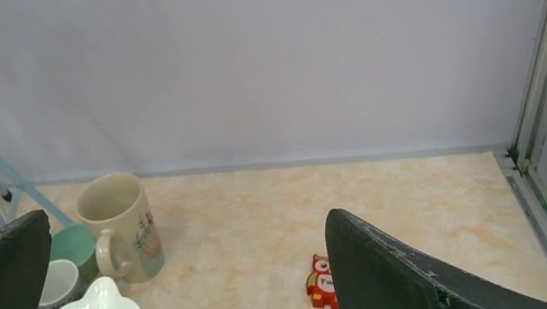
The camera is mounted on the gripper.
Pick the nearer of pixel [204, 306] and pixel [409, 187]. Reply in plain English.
Pixel [204, 306] is closest.
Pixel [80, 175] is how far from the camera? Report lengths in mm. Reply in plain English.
It's about 876 millimetres away.
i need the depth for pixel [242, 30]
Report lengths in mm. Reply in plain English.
I'd say 694 millimetres.
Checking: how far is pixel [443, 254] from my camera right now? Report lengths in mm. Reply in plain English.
Depth: 639 millimetres.
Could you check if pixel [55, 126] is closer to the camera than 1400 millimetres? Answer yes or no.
yes
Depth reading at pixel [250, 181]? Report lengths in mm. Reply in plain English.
About 792 millimetres from the camera.
